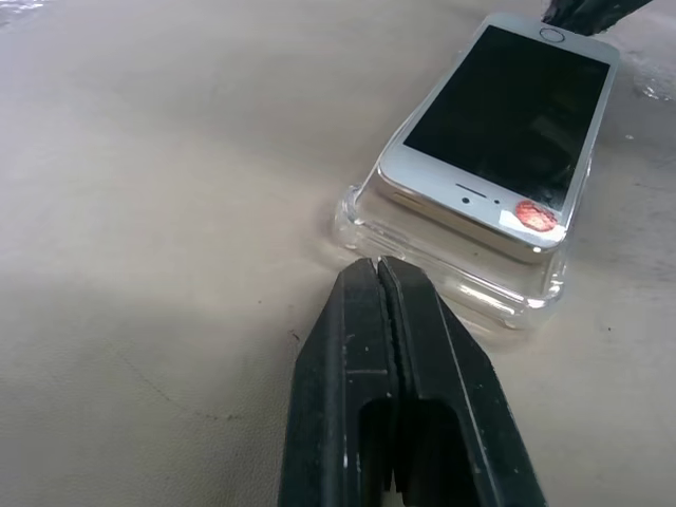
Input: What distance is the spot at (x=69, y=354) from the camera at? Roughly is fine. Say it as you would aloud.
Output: three inches
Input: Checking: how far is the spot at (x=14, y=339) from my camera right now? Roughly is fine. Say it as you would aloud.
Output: three inches
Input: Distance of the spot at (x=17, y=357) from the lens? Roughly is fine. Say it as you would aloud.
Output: three inches
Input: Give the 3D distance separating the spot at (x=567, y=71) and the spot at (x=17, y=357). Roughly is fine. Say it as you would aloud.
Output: seven inches
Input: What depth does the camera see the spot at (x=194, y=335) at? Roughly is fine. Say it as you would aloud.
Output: four inches
